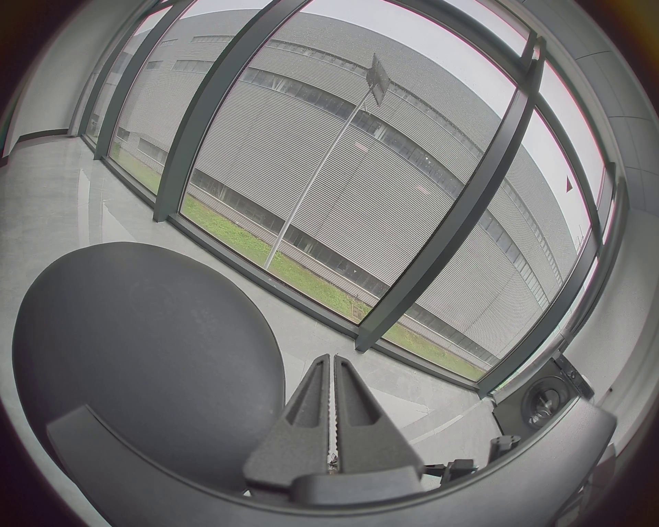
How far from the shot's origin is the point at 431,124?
0.66m

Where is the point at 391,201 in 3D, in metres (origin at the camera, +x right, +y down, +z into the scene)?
(0.304, -0.308, 0.819)

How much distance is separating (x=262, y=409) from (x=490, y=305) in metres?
1.42

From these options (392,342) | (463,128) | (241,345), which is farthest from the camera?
(392,342)

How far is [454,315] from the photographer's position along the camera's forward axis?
38.94 inches

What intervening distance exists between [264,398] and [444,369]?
1.59 meters

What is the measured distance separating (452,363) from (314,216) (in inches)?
59.28

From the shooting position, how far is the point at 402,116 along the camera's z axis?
2.180 ft

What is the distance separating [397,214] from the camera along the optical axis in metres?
0.84

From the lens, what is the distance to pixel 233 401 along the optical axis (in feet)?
0.40

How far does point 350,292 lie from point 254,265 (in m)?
0.60

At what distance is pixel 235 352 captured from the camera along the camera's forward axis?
0.542 ft

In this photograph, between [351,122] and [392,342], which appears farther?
[392,342]

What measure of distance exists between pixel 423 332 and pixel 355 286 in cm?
57.6

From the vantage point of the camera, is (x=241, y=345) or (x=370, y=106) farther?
(x=370, y=106)

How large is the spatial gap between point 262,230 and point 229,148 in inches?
19.92

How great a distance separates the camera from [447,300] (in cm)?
95.6

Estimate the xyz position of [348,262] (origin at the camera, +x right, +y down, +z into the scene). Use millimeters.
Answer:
(103, -8, 958)

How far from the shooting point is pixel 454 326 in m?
1.02

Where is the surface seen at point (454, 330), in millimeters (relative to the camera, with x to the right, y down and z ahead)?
(853, 458, 1023)

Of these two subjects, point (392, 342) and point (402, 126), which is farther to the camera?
point (392, 342)

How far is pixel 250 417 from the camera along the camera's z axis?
11.9 centimetres

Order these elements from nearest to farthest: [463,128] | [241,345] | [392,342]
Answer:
[241,345]
[463,128]
[392,342]
